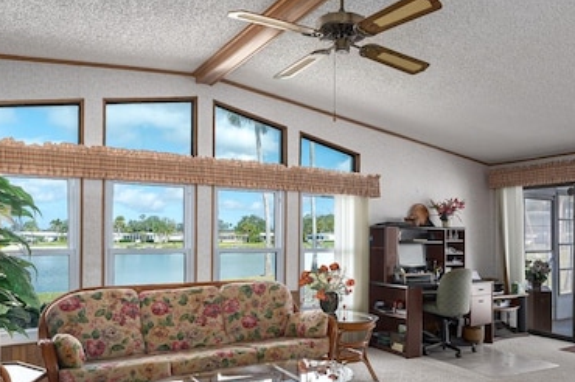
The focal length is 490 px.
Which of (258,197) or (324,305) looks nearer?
(324,305)

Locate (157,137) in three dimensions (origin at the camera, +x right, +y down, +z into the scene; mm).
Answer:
(-1256, -507, 4973)

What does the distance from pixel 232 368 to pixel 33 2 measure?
2661 millimetres

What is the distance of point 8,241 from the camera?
10.0 ft

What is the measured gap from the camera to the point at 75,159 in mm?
4417

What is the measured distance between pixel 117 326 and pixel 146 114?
2.18m

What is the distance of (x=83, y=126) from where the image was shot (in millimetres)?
4604

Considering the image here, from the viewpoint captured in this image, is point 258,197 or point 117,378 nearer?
point 117,378

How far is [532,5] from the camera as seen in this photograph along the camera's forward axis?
295 cm

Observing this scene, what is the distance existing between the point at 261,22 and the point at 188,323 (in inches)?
97.6

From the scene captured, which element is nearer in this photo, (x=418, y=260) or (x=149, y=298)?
(x=149, y=298)

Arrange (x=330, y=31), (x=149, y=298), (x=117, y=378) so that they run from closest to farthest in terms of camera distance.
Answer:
(x=330, y=31) → (x=117, y=378) → (x=149, y=298)

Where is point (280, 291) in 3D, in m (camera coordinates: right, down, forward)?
(-0.05, 0.92, 4.35)

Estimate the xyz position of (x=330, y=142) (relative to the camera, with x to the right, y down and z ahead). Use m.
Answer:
(0.53, -0.57, 5.83)

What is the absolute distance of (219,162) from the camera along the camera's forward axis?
501 cm

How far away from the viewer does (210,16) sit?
144 inches

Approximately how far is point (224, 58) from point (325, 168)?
1.91 metres

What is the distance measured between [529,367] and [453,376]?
92 cm

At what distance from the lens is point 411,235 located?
6.12m

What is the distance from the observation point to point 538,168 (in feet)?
19.8

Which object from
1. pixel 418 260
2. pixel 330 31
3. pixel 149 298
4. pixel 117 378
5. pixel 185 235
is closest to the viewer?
pixel 330 31

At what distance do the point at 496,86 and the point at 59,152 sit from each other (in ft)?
12.5

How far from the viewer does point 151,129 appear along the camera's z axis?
496 centimetres
